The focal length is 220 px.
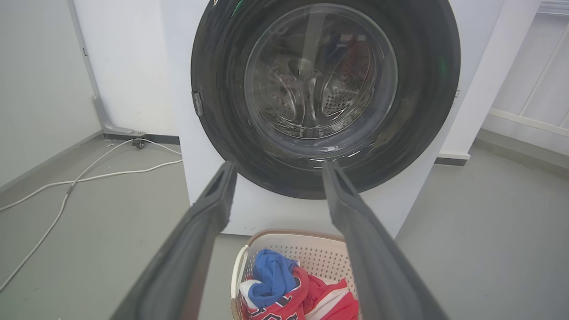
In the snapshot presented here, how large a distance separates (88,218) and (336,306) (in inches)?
33.09

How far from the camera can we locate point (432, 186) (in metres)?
1.015

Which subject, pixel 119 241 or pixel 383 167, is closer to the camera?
pixel 383 167

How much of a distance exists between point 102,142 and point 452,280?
1.646 metres

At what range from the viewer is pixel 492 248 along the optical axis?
0.720m

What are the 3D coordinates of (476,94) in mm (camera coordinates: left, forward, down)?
(-928, 998, -287)

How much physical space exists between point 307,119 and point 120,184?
2.786 feet

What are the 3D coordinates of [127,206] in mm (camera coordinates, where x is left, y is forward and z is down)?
(569, 789, 195)

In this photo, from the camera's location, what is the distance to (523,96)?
1314 mm

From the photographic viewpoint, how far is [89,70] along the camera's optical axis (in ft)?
3.311

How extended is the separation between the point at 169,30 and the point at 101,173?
87.1 centimetres

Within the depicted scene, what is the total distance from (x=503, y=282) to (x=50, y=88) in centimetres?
177.4

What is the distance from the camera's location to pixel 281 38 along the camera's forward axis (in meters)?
0.419

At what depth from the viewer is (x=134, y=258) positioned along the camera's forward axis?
24.26 inches

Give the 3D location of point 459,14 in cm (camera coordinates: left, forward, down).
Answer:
(-31.1, 36.2, -24.6)

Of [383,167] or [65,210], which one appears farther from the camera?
[65,210]

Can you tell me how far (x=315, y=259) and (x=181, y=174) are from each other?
2.311 ft

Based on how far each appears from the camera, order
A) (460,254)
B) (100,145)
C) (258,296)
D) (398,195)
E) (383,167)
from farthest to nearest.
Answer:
(100,145)
(460,254)
(398,195)
(383,167)
(258,296)

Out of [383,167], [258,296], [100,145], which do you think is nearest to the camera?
[258,296]

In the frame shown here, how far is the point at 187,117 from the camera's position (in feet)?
1.580

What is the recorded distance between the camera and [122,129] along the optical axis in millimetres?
1144

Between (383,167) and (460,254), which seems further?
(460,254)

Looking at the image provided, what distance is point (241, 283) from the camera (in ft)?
1.354
